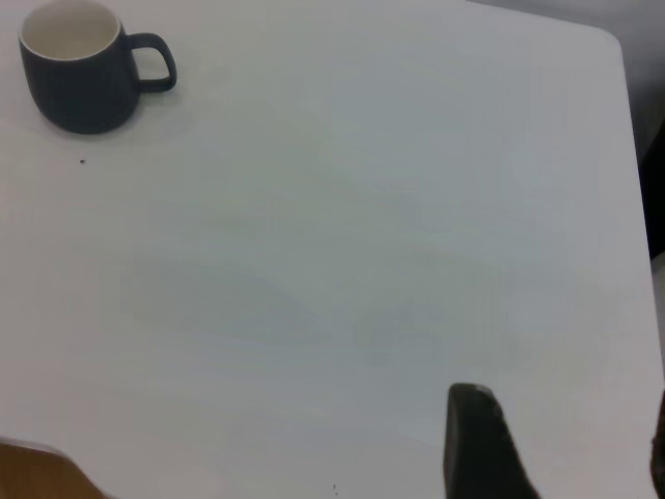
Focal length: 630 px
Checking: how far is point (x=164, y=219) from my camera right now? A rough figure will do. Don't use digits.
Fifty-three centimetres.
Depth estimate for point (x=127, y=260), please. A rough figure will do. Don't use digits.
Fifty-one centimetres.
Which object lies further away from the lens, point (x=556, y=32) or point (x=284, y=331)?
Point (x=556, y=32).
